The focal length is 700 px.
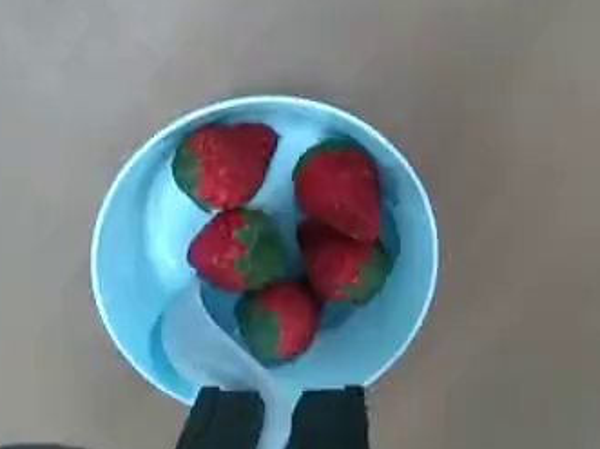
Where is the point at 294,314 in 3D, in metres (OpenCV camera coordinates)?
(-0.002, 0.033, 0.257)

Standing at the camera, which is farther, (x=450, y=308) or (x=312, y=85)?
(x=450, y=308)

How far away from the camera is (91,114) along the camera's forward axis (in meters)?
0.270

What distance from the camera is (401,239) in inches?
10.46

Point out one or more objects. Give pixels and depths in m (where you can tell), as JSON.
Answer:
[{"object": "blue bowl", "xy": [131, 270], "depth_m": 0.259}, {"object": "pale spoon", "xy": [207, 344]}]

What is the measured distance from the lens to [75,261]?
0.934 feet

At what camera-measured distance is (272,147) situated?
0.260 metres

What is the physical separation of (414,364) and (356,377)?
0.196 feet

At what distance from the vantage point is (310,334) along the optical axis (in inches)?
10.34

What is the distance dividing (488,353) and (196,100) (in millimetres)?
169

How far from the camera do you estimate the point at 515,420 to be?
1.066 ft

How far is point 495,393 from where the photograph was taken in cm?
32.0

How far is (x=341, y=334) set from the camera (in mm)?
276

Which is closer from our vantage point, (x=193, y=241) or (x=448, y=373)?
(x=193, y=241)

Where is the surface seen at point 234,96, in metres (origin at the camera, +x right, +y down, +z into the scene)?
(-0.025, -0.050, 0.273)

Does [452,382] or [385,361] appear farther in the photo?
[452,382]

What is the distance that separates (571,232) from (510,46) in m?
0.086

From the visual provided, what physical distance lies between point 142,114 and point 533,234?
17.1cm
